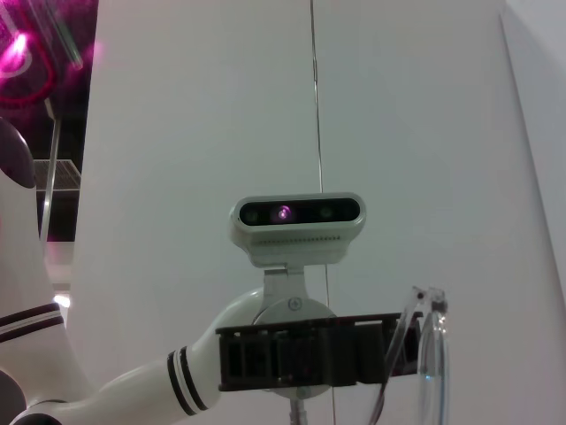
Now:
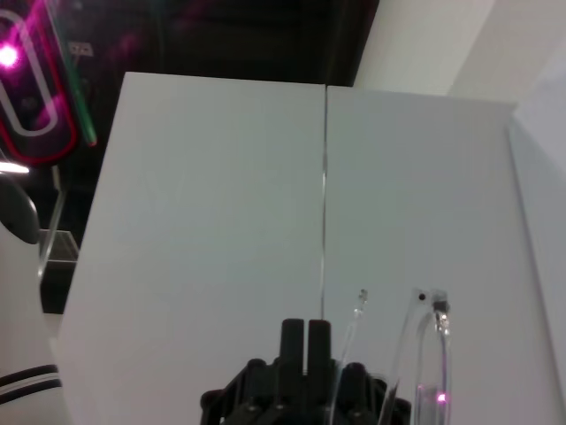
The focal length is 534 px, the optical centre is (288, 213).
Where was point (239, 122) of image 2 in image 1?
[223, 35]
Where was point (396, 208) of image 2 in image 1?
[390, 112]
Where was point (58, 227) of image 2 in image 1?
[58, 157]
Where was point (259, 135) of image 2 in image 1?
[245, 48]
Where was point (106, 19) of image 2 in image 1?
out of view
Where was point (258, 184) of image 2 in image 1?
[249, 100]
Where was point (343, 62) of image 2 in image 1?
out of view
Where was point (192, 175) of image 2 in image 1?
[181, 96]
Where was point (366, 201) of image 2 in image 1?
[359, 107]
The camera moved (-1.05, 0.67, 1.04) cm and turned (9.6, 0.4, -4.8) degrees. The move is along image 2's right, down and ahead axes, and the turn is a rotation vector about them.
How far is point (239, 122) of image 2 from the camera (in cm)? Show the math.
In image 1: (223, 35)
Lens distortion: small
Corrected for the turn = (223, 35) rotated by (-9.6, -0.4, 4.8) degrees = (233, 125)
Shift in x = 233 - 239 = -6 px, too small to triangulate
Depth ≈ 98.5 cm
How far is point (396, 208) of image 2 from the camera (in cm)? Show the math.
In image 1: (390, 112)
Lens distortion: small
Corrected for the turn = (390, 112) rotated by (-9.6, -0.4, 4.8) degrees = (389, 211)
Shift in x = 389 - 396 = -7 px, too small to triangulate
Depth ≈ 93.6 cm
